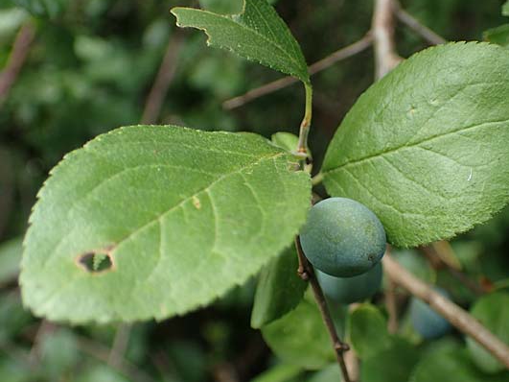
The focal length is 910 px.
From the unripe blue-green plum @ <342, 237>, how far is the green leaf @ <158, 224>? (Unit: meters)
0.026m
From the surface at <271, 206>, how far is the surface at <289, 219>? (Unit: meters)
0.004m
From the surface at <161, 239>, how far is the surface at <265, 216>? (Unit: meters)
0.014m
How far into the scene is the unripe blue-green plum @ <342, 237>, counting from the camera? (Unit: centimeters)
12.6cm
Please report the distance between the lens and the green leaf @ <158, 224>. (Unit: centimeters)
11.5cm
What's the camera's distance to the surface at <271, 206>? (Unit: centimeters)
11.9cm
